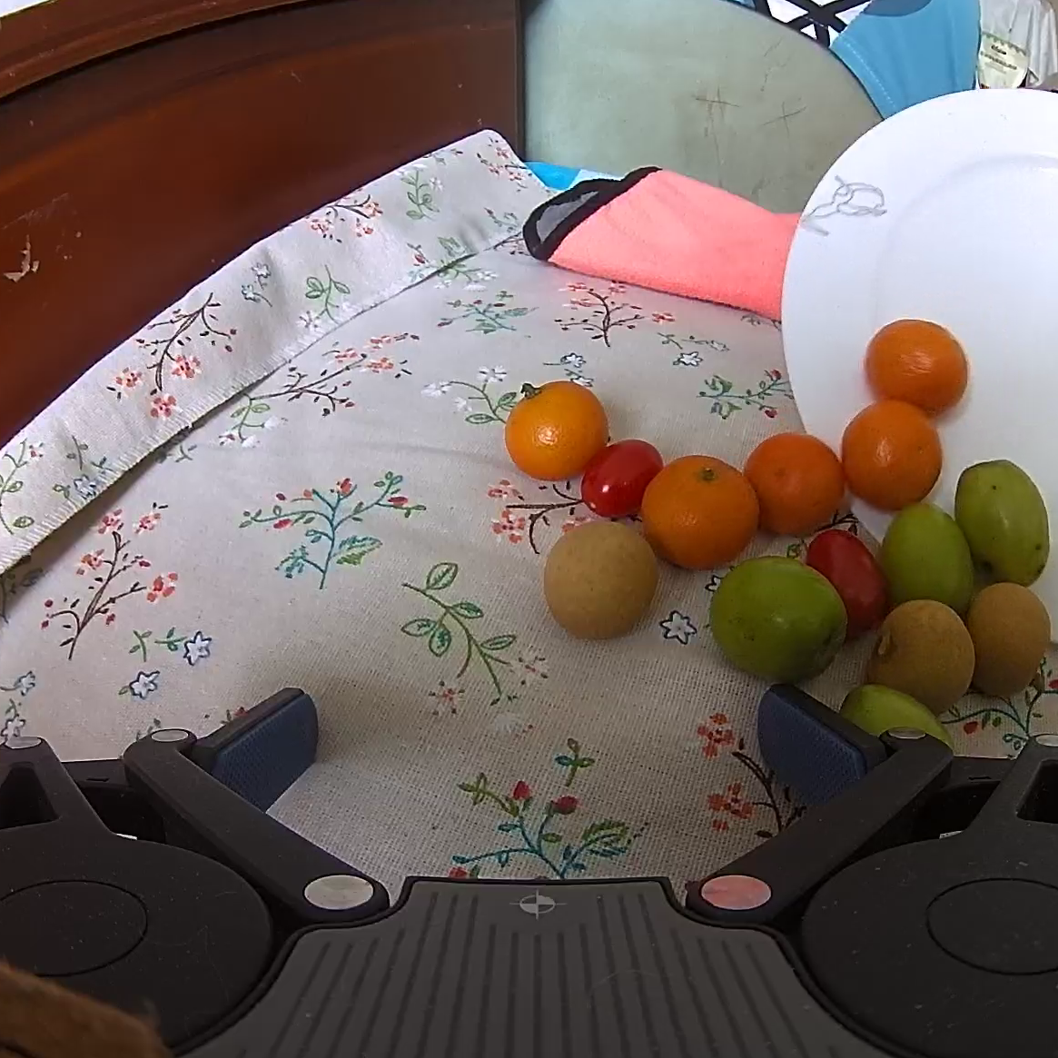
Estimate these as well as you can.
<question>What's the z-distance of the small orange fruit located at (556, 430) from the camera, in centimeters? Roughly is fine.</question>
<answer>About 20 cm</answer>
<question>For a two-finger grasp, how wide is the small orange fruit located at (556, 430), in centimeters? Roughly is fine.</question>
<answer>About 3 cm</answer>
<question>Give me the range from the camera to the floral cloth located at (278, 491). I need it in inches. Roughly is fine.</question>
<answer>About 8 in</answer>
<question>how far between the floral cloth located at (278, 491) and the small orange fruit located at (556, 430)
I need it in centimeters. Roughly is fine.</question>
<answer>About 9 cm</answer>
